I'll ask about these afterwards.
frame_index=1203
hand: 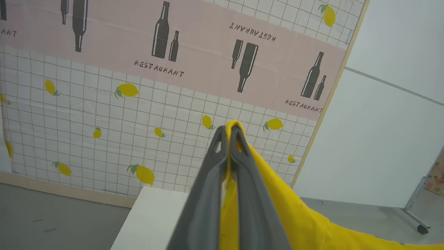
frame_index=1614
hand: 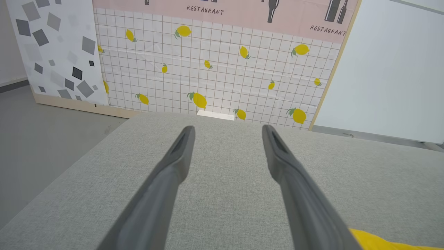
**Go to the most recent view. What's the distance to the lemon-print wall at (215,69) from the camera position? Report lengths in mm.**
887

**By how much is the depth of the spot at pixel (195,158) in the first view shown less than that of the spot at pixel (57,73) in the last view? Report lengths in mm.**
240

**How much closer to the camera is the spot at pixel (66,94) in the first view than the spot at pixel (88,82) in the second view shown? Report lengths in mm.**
376

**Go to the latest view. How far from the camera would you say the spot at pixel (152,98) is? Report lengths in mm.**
987

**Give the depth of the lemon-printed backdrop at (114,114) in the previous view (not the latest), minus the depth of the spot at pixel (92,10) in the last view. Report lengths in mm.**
-162

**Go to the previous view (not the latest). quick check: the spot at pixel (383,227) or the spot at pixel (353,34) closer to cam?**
spot at pixel (353,34)

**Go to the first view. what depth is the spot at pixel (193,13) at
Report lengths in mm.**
556

